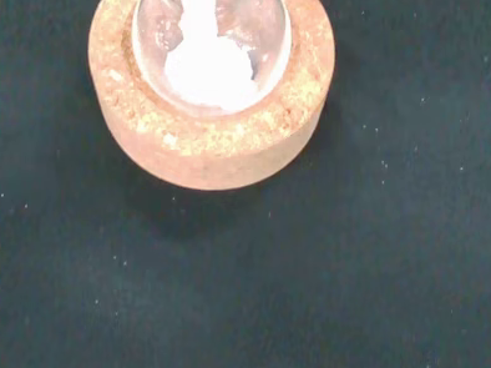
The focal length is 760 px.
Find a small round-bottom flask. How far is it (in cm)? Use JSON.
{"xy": [211, 24], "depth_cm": 21.9}
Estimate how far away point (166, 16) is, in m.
0.22
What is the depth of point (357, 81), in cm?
27.6
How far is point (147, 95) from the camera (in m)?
0.23
